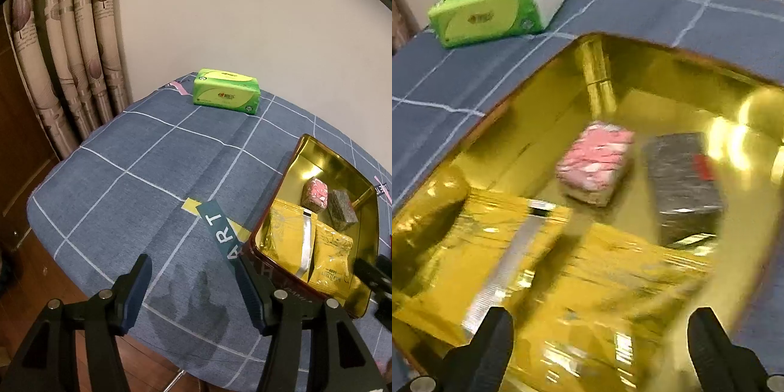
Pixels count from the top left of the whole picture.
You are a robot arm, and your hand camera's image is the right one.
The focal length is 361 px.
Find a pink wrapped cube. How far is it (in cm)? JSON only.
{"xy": [595, 161], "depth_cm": 20.6}
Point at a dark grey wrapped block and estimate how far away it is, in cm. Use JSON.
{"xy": [686, 181], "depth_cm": 18.7}
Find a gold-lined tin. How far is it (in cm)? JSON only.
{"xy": [409, 234], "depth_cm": 18.9}
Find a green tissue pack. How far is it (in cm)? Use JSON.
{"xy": [496, 3], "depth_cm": 31.3}
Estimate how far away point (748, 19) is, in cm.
31.5
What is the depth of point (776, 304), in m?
0.17
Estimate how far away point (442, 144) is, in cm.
27.0
